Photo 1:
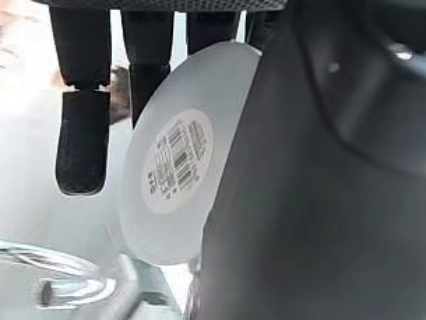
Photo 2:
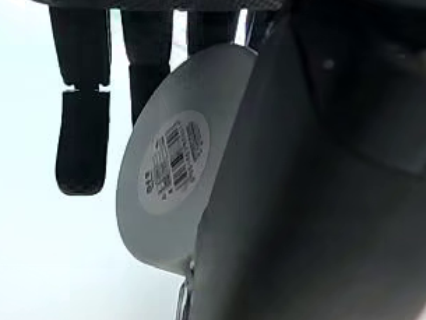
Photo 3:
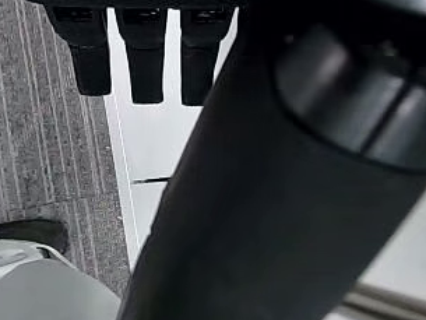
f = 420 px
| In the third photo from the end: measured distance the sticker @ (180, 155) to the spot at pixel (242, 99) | 0.026 metres |
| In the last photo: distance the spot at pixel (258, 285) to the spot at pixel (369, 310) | 0.112 metres |
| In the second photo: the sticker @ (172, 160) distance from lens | 0.123 metres |
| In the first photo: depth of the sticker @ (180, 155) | 0.120 metres |
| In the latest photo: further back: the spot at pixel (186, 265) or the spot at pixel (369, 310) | the spot at pixel (369, 310) |
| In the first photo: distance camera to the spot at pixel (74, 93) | 0.137 metres |
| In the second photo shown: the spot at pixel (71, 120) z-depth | 0.144 metres |
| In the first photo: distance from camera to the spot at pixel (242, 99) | 0.107 metres |
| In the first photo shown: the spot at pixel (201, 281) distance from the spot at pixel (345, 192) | 0.032 metres |
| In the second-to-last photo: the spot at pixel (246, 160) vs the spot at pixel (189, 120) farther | the spot at pixel (189, 120) |
